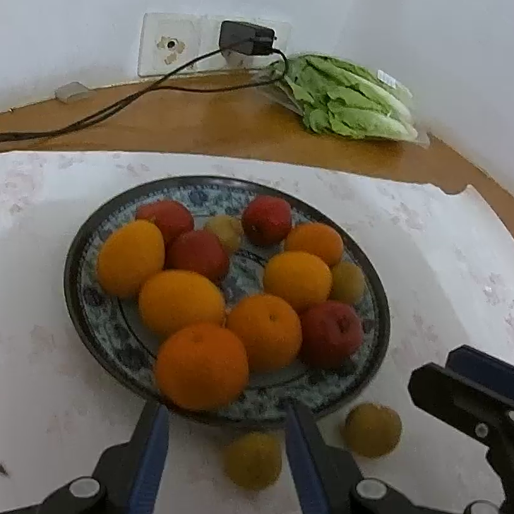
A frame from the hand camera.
> If a flash went off at the camera, which object would its light reach last, the wall socket or the orange located at (199, 369)?
The wall socket
> If I poke the wall socket on its right side, will it slide toward the centre of the photo?
No
> For which would a laser rangefinder at the camera measure a shorter light flight time: the small yellow-green fruit located at (371, 432) or the wall socket?
The small yellow-green fruit
> If the small yellow-green fruit located at (371, 432) were dragged vertically to the bottom of the photo, would the bottom-right quarter contain it?
Yes
> Would a gripper moving from the small yellow-green fruit located at (371, 432) to the wall socket need to go leftward in the frame?
Yes
